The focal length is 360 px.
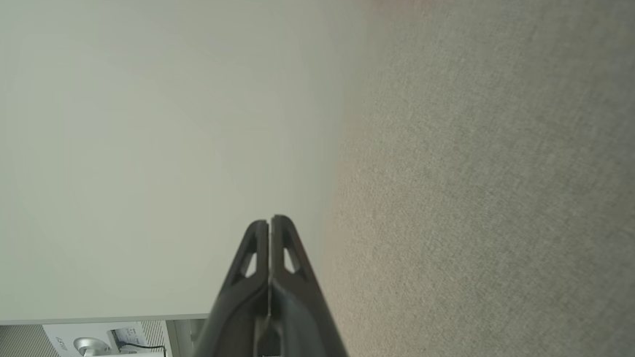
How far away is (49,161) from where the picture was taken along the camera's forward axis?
29.05 inches

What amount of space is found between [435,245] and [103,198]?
32.25 inches

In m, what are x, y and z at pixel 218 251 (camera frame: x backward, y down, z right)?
(-0.945, 0.198, -0.268)

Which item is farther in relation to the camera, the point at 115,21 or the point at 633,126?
the point at 115,21

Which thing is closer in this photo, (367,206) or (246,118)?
(367,206)

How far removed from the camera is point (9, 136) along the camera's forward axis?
0.691 meters

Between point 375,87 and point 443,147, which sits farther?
point 375,87

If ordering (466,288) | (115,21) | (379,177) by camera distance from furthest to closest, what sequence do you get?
(115,21), (379,177), (466,288)

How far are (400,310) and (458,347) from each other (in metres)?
0.074

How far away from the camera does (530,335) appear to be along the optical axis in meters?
0.174

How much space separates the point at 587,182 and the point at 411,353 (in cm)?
18.8

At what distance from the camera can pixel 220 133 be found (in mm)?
792

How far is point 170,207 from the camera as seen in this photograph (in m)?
0.858

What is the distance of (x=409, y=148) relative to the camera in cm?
27.7

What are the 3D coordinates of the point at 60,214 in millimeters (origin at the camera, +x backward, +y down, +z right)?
(-799, 86, -627)

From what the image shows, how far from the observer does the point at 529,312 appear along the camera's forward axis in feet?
0.571

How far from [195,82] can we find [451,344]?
2.210 ft

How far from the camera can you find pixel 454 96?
224 mm

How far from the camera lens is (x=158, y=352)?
1265mm

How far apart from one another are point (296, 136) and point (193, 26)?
31.0 centimetres

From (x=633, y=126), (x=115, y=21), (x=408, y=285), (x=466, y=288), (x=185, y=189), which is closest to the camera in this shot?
(x=633, y=126)

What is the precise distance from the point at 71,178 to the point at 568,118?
35.76 inches

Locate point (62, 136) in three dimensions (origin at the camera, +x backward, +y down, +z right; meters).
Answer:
(-0.721, -0.093, -0.555)
